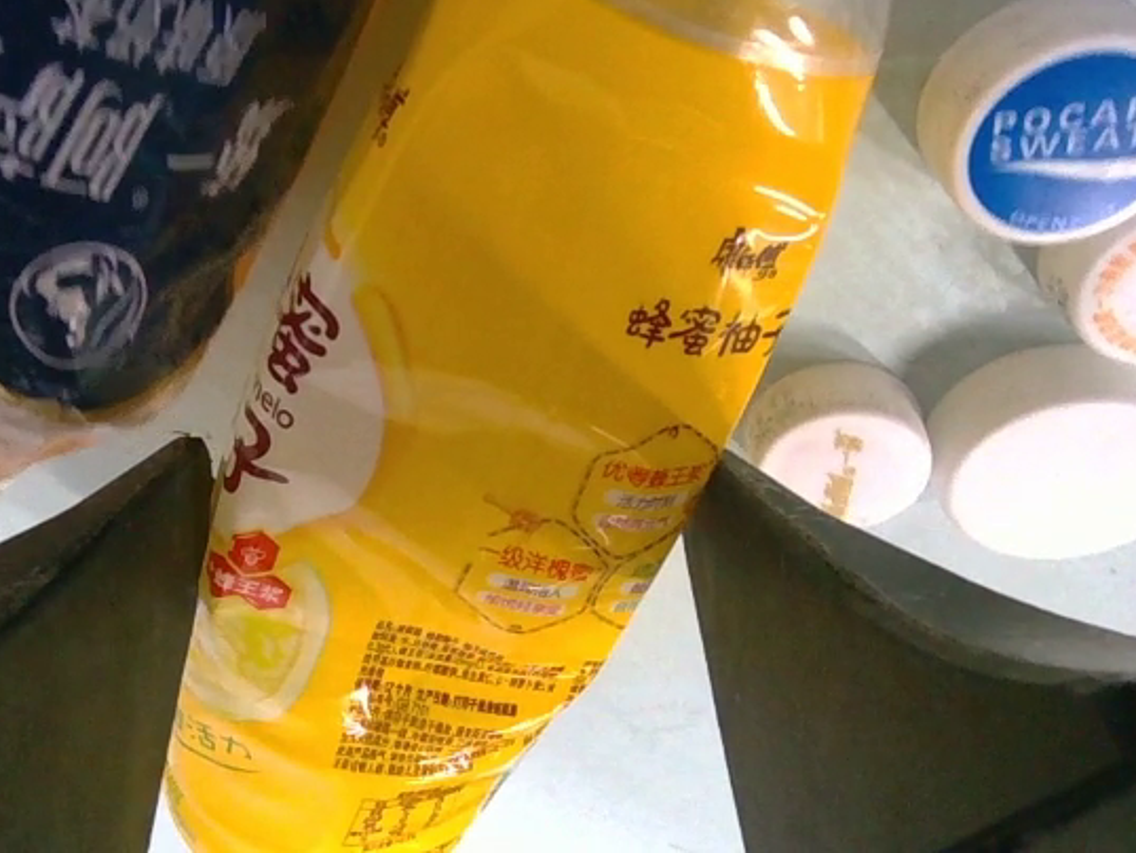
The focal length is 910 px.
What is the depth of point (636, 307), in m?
0.105
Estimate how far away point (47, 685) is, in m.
0.071
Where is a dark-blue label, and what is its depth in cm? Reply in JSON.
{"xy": [1084, 129], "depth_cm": 11.3}
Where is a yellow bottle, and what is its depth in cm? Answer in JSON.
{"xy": [543, 288], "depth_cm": 10.3}
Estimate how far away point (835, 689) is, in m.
0.068
